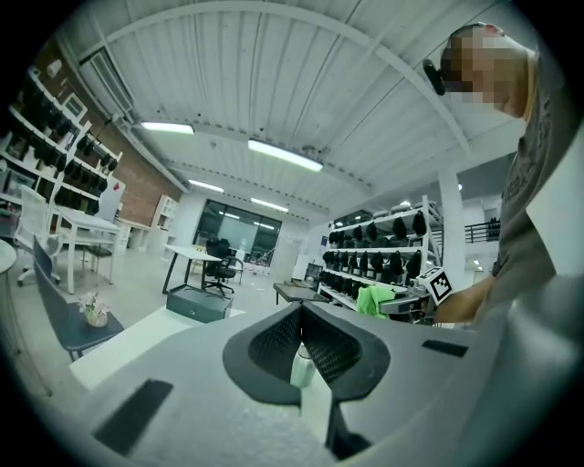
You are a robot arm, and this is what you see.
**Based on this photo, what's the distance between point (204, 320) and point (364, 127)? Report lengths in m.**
2.41 meters

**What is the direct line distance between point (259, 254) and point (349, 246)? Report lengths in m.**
3.38 meters

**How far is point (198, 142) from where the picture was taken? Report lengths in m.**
2.36 meters

